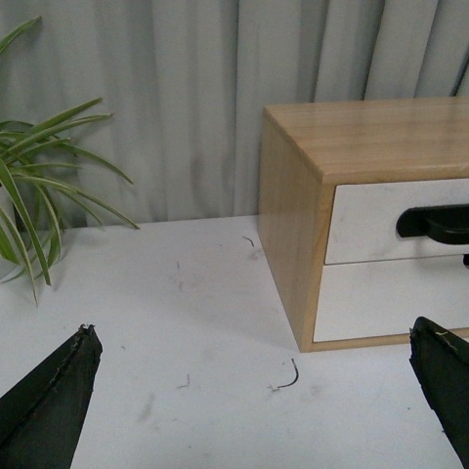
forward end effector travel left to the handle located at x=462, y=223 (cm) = 21.2
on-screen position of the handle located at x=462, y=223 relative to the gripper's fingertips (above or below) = above
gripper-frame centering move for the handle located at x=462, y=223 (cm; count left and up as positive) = -20.7, -8.2
